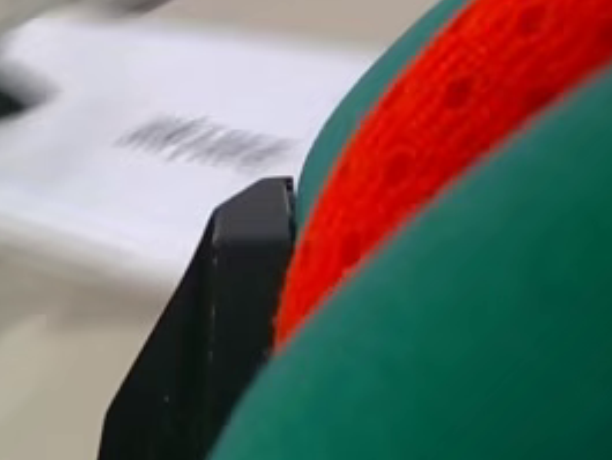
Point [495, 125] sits 80 mm from the camera.
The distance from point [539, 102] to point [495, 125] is 4 mm.
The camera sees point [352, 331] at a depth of 74 mm.
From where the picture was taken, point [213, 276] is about 87 mm away.
